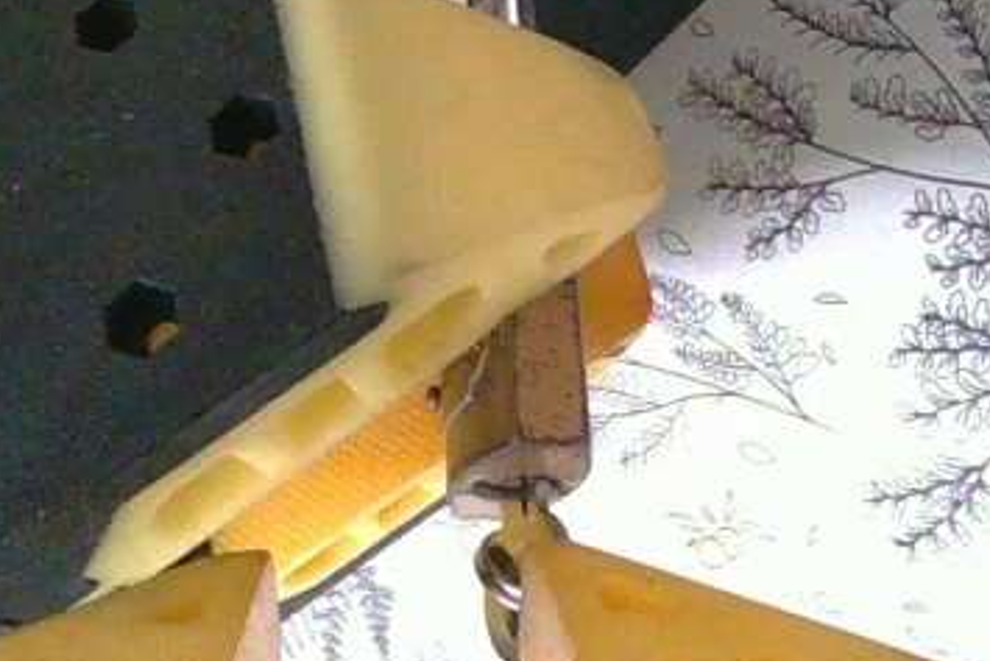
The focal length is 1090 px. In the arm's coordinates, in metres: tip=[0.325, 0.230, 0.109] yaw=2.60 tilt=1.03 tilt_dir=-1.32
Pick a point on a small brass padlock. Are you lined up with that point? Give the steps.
Small brass padlock: at (550, 366)
Going straight down, the gripper lands at: (908, 519)
Offset right in the picture ~ 0.006 m (measured in the arm's xy plane; from this camera angle, the point appears left of the landing spot)
Offset up in the picture ~ 0.020 m
Picture right, in the arm's axes = (cos(yaw), sin(yaw)) = (cos(2.60), sin(2.60)) = (-0.857, 0.516)
Picture up, in the arm's axes = (-sin(yaw), cos(yaw)) = (-0.516, -0.857)
Move = offset right * picture right + offset up * picture up = 0.006 * (-0.857, 0.516) + 0.020 * (-0.516, -0.857) = (-0.015, -0.014) m
Goal = tip + move = (0.325, 0.230) + (-0.015, -0.014) = (0.310, 0.216) m
Length of the move = sqrt((-0.015)**2 + (-0.014)**2) = 0.021 m
Lined up (within 0.02 m)? 0.021 >= 0.02, so no
